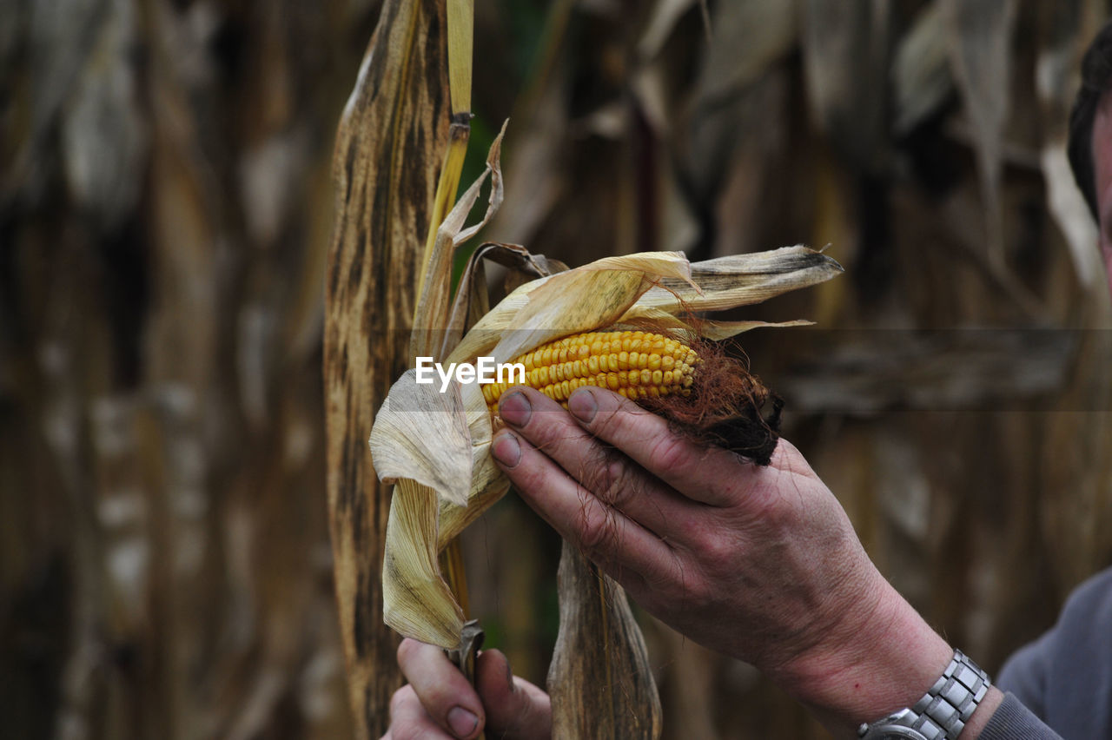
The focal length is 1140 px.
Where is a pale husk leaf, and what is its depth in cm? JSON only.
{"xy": [739, 281], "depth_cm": 43.9}
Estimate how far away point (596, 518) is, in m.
0.412
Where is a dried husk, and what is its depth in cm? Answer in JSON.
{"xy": [548, 323], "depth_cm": 43.0}
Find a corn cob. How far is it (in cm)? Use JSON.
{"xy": [606, 366], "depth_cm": 40.4}
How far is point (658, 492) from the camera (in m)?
0.413
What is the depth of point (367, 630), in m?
0.506
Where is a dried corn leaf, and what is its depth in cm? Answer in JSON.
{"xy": [443, 260], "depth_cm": 44.4}
